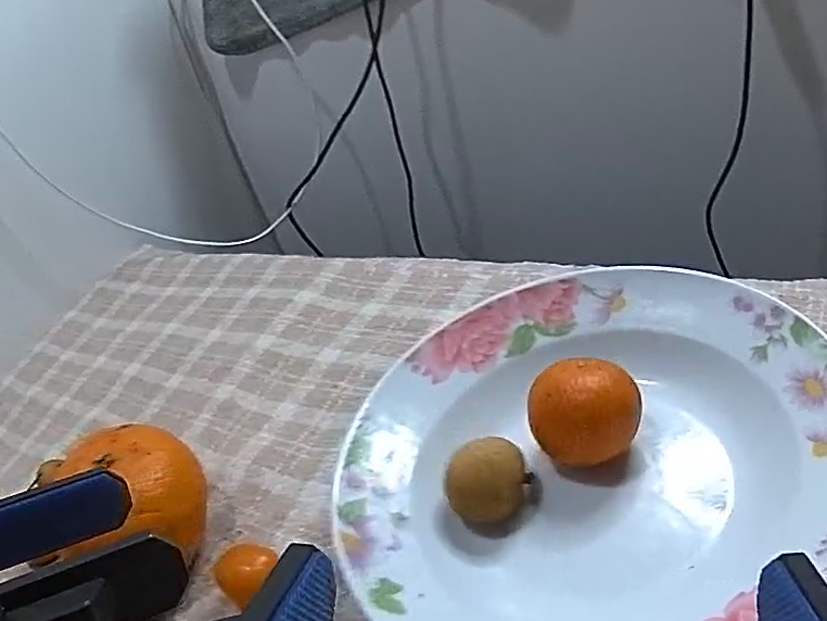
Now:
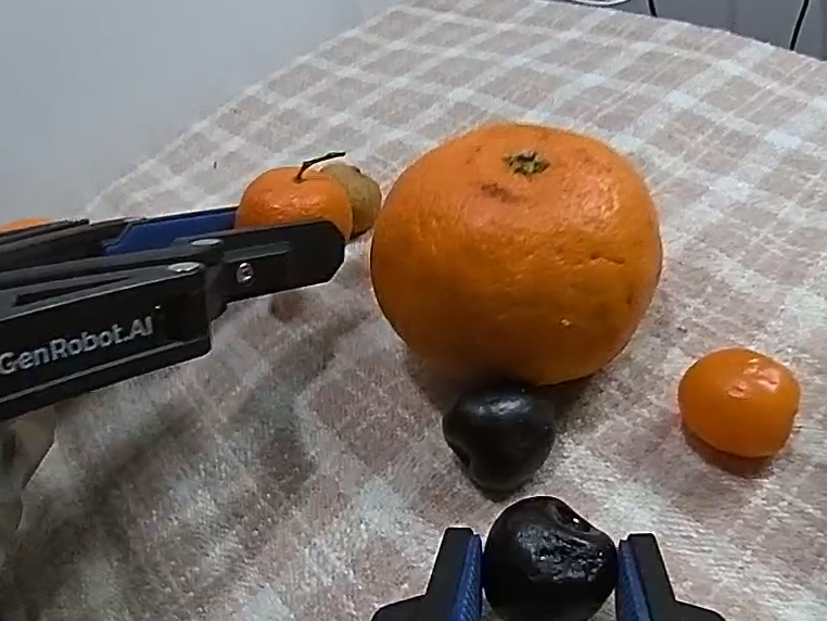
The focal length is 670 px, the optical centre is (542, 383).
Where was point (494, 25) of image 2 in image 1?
[162, 291]
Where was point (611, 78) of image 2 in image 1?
[225, 331]
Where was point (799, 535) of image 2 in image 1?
out of view
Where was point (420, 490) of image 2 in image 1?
out of view
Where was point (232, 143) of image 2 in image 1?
out of view
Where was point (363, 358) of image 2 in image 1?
hidden
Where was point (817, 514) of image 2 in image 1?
out of view
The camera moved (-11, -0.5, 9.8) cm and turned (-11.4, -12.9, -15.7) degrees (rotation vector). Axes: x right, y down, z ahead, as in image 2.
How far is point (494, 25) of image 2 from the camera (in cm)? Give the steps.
In image 1: (162, 291)
Lens distortion: too large to triangulate
Depth by eye ≈ 35.0 cm
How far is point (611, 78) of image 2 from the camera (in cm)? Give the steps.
In image 1: (225, 331)
Lens distortion: too large to triangulate
Depth by eye ≈ 28.1 cm
